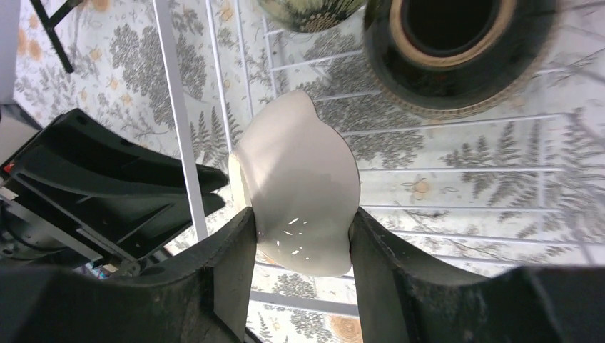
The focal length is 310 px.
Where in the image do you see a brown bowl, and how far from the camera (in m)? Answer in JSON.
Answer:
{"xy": [456, 50], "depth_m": 0.150}

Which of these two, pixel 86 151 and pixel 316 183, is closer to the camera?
pixel 316 183

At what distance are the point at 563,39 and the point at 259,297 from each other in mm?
356

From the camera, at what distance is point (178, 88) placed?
197 millimetres

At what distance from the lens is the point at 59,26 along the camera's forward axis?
1.344 feet

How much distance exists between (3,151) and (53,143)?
25 millimetres

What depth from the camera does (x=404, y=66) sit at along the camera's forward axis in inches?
6.37

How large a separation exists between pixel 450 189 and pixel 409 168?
0.036m

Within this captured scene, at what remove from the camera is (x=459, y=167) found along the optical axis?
0.782 feet

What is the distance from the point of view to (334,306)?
0.317 m

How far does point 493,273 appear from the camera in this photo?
244 mm

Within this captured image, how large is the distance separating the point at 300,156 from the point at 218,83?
22.3 cm

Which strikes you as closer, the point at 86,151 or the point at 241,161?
the point at 241,161

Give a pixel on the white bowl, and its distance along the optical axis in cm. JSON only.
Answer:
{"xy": [300, 185], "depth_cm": 13.4}

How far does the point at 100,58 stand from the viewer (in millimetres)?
389

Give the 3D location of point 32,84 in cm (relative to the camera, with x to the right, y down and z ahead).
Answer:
(-42.1, -13.9, 47.0)

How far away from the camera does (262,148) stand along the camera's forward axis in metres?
0.138

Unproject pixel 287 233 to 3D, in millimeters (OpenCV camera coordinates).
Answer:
(-8, 26, 141)

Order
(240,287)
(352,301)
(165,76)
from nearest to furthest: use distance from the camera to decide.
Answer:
1. (240,287)
2. (352,301)
3. (165,76)
